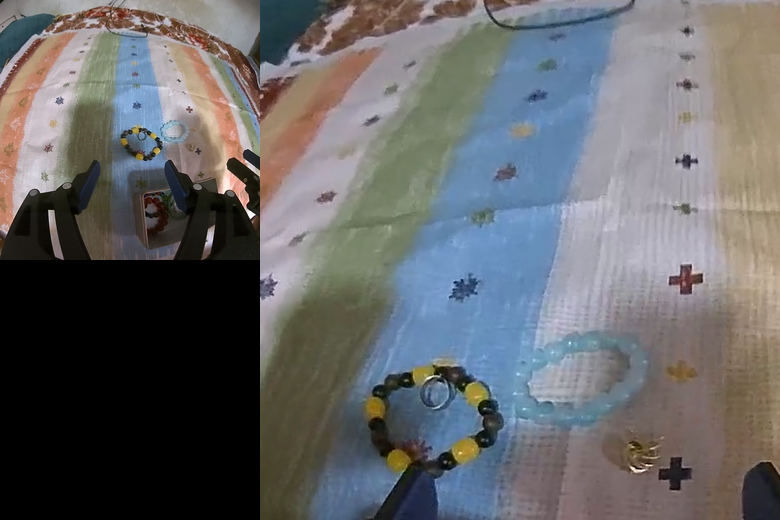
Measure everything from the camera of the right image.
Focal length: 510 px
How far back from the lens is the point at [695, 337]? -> 10.3 inches
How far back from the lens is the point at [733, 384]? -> 9.3 inches
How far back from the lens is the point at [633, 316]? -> 11.1 inches
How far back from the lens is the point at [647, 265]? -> 11.9 inches
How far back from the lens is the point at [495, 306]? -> 12.5 inches
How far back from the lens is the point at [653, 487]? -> 8.4 inches
